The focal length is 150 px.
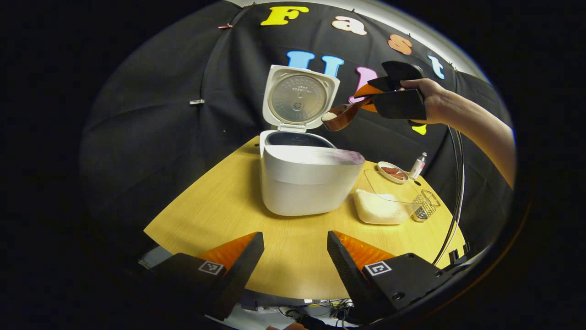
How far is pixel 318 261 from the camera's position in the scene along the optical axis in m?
0.236

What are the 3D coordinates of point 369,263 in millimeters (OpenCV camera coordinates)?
(54, 77, 73)

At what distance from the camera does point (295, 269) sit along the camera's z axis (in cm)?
21.6

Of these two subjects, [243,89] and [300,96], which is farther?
[243,89]

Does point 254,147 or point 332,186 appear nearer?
point 332,186

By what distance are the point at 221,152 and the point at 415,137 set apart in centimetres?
131.9

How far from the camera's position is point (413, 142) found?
0.738m

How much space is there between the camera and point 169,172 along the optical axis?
60.7 cm

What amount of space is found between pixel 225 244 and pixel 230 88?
2.969 feet

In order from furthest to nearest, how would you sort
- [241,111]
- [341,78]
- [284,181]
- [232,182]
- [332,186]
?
[241,111] > [341,78] > [232,182] > [332,186] > [284,181]

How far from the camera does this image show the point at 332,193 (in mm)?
305

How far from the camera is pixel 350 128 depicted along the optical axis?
77.9 cm

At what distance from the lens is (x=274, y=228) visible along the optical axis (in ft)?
0.990

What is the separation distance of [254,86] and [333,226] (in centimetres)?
85.7

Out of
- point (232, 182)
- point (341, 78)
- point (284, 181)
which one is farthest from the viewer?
point (341, 78)

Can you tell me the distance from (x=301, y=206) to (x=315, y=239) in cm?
9.6

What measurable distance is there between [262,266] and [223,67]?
40.96 inches

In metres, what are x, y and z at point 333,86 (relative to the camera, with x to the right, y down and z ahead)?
(0.134, -0.314, 0.412)

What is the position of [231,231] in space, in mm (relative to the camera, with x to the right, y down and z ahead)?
(-134, 156, 269)

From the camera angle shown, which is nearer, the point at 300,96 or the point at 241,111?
the point at 300,96

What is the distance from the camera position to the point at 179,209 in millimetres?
272

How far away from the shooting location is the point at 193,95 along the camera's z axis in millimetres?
584

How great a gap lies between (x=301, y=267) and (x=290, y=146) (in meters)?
0.270
